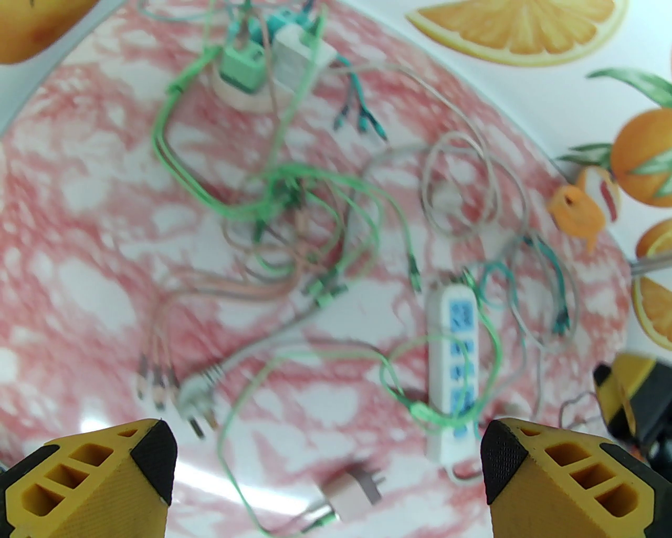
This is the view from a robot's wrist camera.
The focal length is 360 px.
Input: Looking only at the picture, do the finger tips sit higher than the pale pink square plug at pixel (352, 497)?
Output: yes
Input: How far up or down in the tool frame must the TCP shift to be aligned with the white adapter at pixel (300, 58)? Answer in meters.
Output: 0.125 meters up
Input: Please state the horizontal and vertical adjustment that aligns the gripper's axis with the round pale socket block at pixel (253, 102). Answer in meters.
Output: 0.052 meters to the left / 0.086 meters up
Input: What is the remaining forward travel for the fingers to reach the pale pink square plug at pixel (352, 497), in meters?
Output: 0.086 meters
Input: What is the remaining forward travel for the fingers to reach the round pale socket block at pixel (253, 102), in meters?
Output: 0.291 meters
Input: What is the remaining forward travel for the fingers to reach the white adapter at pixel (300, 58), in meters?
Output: 0.259 meters
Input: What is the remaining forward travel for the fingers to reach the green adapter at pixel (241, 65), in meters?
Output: 0.250 meters
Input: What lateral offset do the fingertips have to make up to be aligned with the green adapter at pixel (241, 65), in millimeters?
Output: 56 millimeters to the left
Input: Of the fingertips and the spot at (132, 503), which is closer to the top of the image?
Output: the fingertips
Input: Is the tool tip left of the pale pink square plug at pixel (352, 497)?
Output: yes
